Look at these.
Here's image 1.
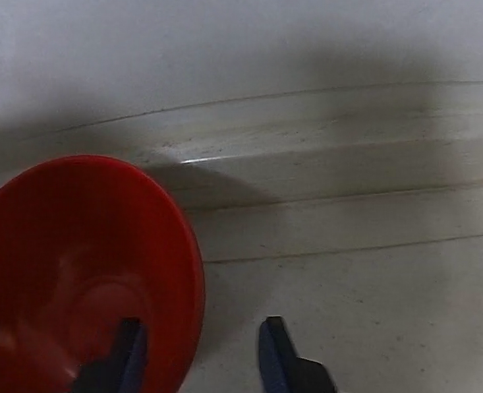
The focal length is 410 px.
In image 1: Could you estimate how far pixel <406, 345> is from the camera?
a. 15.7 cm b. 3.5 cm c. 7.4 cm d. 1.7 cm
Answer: a
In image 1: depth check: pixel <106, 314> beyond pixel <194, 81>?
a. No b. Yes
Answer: b
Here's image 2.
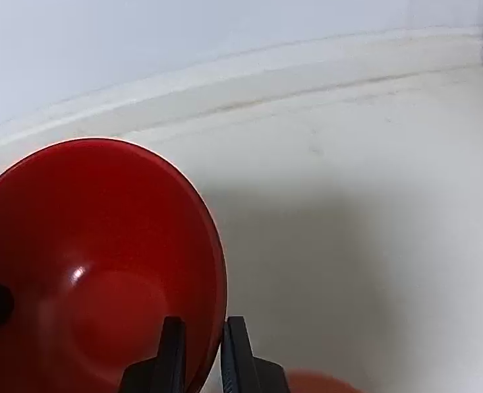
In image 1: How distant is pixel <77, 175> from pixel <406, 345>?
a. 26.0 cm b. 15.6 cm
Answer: b
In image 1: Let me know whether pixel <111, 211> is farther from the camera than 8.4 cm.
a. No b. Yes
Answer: b
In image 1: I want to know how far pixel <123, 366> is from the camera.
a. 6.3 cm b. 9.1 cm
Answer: b
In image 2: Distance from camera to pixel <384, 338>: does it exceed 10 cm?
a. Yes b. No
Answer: a
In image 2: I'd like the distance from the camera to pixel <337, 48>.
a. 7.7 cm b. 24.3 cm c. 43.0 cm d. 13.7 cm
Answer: c
